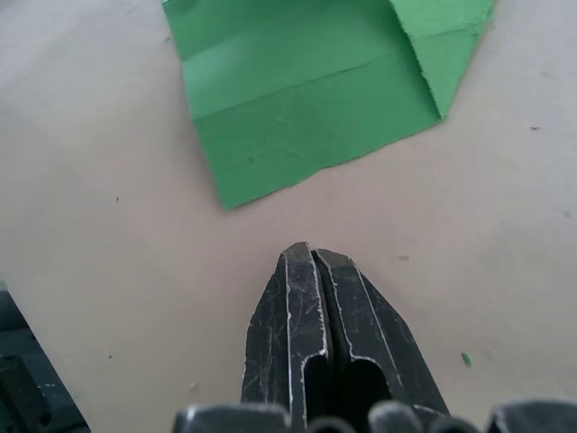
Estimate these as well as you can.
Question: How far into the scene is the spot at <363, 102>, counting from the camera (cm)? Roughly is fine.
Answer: Somewhere near 12 cm.

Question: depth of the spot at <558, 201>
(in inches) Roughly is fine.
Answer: Roughly 4 in from the viewpoint.

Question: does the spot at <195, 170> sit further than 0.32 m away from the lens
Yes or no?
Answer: no

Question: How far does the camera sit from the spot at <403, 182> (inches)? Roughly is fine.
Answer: About 4 in from the camera.

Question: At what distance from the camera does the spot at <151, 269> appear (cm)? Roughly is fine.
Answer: The depth is 12 cm.

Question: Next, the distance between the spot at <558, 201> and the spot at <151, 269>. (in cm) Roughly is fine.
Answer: Just about 13 cm.

